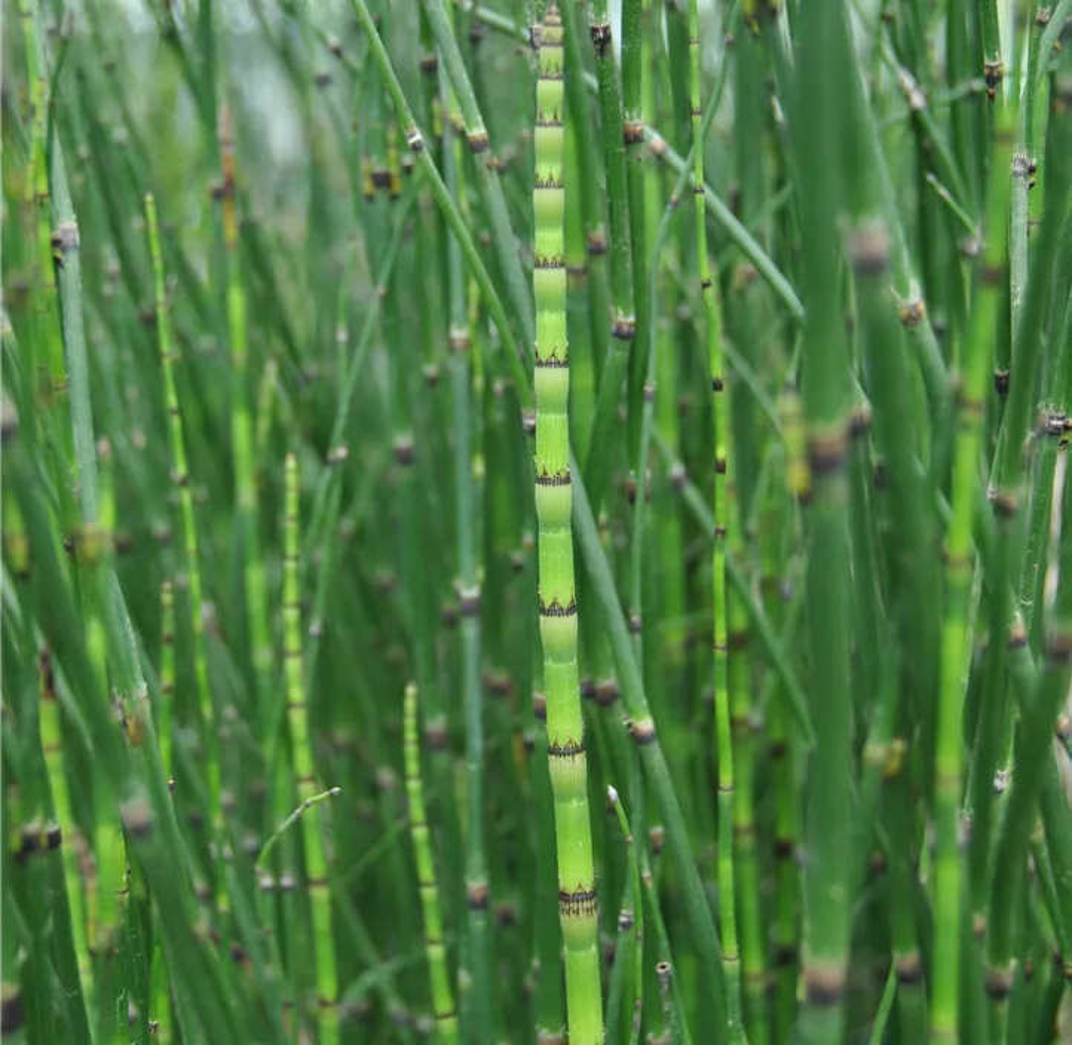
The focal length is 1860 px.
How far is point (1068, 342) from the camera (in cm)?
56.9
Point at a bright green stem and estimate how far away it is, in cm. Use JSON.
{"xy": [563, 560], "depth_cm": 51.9}
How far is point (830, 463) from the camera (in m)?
0.430
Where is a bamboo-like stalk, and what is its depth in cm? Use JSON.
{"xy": [469, 603], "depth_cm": 71.8}
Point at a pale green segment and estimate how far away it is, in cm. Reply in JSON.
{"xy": [306, 762], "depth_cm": 70.3}
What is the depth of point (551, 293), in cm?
51.2
